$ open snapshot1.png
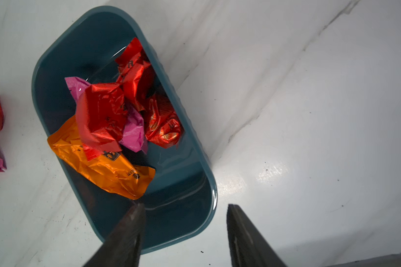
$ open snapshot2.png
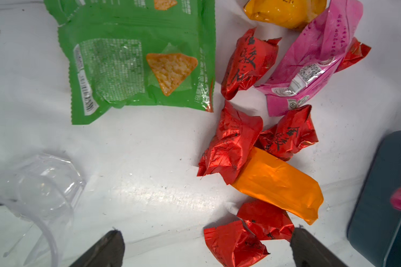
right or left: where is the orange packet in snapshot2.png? Right.
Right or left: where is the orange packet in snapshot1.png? Left.
